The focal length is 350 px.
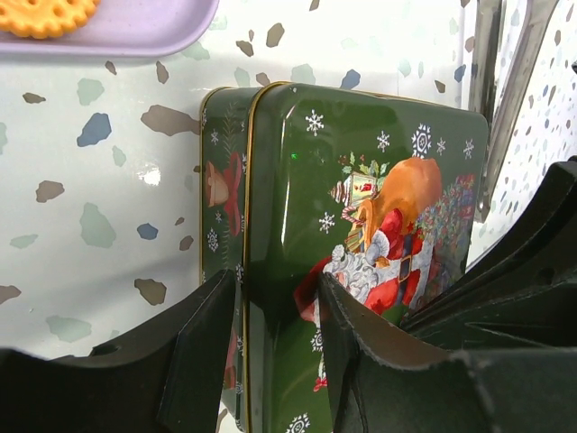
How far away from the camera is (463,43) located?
0.943ft

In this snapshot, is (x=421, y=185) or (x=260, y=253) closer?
(x=260, y=253)

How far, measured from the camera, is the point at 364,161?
0.497ft

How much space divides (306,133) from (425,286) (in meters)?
0.132

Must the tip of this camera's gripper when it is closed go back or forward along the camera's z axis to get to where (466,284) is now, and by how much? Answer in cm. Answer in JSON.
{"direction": "forward", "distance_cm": 3.3}

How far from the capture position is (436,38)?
0.862ft

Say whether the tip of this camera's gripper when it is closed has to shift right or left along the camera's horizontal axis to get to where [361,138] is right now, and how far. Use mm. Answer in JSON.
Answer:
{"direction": "right", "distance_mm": 37}

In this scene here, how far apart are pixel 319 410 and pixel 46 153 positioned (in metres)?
0.163

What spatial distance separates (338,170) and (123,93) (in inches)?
3.67

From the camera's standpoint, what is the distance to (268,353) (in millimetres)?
142

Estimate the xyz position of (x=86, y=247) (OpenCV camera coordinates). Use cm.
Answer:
(-8.9, 1.2, 14.8)

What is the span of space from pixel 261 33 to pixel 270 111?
0.240 feet

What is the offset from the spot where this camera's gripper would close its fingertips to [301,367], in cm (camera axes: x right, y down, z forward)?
(1.1, 4.1, 0.5)

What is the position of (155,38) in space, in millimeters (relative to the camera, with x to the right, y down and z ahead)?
(-55, -72, 138)

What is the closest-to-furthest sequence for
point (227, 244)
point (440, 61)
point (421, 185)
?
point (227, 244) < point (421, 185) < point (440, 61)

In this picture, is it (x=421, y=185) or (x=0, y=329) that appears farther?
(x=421, y=185)

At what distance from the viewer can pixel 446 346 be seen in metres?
0.189

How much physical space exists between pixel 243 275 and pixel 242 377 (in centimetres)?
4.9

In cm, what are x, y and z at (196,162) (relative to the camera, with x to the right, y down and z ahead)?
(-4.7, -2.7, 16.9)

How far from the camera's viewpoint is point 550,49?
40.0cm

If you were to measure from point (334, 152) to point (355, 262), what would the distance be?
0.053 meters

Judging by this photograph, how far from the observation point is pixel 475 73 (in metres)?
0.291

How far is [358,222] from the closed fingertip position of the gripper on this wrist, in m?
0.044

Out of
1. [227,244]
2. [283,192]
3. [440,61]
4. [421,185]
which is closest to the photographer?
[283,192]

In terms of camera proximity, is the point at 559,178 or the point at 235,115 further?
the point at 559,178

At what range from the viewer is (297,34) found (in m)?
0.186

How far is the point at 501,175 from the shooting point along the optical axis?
1.334 feet
